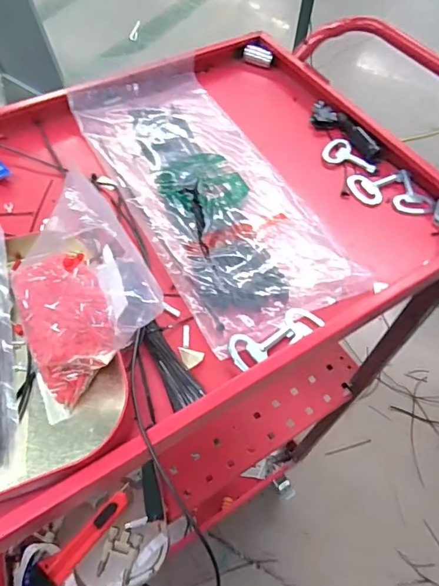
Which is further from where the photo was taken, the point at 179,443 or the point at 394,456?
the point at 394,456

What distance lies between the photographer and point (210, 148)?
53.3 centimetres

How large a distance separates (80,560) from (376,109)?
2.24m

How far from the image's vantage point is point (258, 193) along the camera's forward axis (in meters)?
0.49

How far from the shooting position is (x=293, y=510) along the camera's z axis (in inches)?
47.58

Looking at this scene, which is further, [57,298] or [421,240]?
[421,240]

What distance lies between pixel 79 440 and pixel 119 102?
409mm

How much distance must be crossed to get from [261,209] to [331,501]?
101.4cm

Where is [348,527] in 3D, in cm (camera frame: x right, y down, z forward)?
(33.3, 60.4, 120.3)

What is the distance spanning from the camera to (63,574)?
0.59 m

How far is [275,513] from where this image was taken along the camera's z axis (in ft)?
3.95

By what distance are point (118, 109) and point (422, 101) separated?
1.94 meters

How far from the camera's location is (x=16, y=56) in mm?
2131

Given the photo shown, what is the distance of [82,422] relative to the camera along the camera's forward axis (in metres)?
0.35

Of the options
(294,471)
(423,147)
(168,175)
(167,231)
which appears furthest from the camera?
(423,147)

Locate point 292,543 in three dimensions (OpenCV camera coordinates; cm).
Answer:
(18.4, 63.0, 117.2)

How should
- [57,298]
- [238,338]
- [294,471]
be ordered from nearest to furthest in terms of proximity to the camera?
[57,298], [238,338], [294,471]

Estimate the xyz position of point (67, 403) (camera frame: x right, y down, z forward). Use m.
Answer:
(-0.114, 0.082, 0.348)

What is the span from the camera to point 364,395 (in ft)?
4.52

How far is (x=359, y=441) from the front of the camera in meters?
1.30

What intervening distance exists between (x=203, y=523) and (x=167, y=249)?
822mm

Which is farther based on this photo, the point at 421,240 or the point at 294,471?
the point at 294,471

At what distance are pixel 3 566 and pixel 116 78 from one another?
61.8cm
